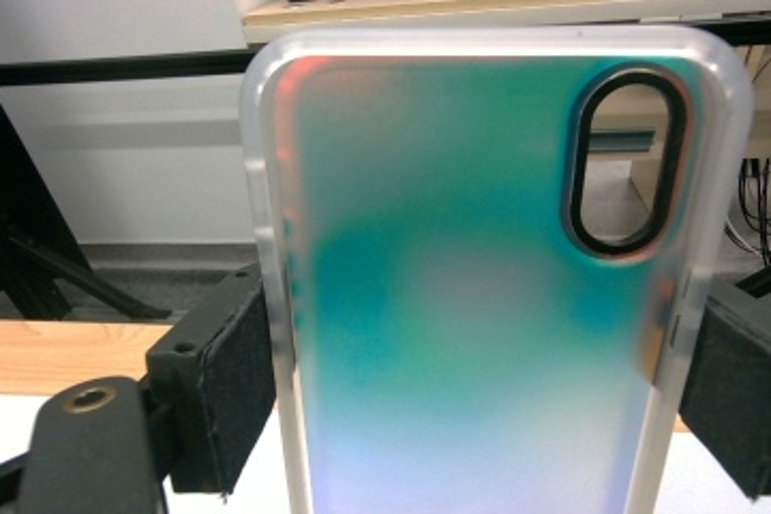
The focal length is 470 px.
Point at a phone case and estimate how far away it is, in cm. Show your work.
Pixel: (482, 333)
Edges: (264, 269), (709, 269)
Size in pixels = 709 - 264 = 445 px
True size ~ 7.4 cm
Distance = focal length * true size / size in pixels = 470 * 7.4 / 445 = 7.8 cm
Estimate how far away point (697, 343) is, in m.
0.081
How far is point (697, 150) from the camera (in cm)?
6.9
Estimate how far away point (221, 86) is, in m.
1.246
